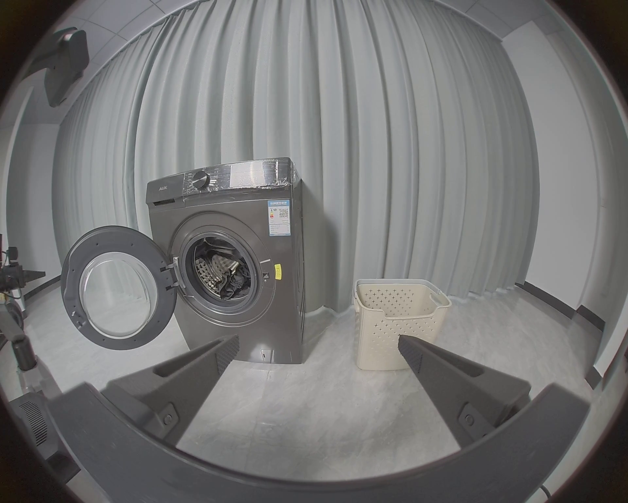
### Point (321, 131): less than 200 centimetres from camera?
Yes.

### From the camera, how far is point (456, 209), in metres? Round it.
Approx. 0.88 metres.

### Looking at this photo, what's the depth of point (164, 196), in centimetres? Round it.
Approx. 47 centimetres.

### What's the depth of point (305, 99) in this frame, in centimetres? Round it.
Approx. 72 centimetres.

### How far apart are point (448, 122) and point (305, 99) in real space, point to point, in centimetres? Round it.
Approx. 89 centimetres.

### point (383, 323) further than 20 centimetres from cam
Yes.

